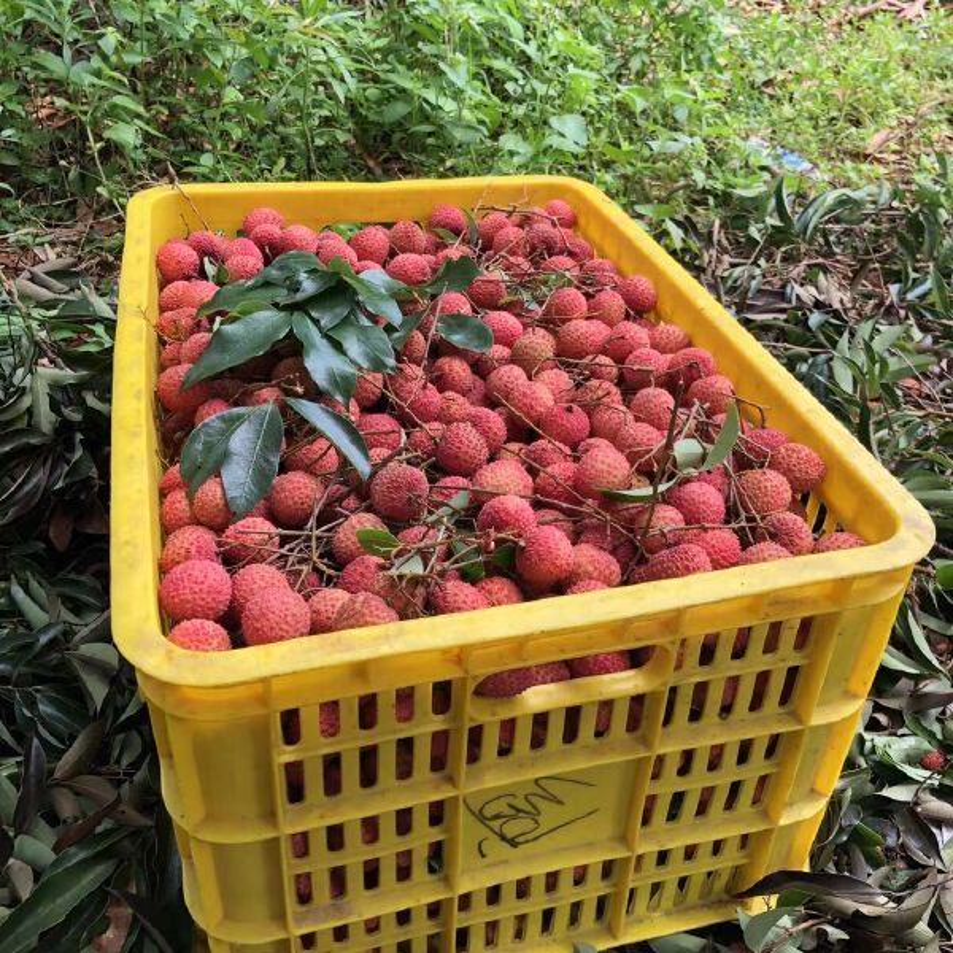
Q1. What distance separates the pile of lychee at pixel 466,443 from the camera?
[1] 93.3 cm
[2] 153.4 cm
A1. [1]

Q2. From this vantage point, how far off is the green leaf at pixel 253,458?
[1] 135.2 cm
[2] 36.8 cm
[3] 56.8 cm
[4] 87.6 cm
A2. [4]

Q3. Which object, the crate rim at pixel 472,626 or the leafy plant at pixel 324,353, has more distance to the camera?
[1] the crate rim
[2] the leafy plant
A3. [2]

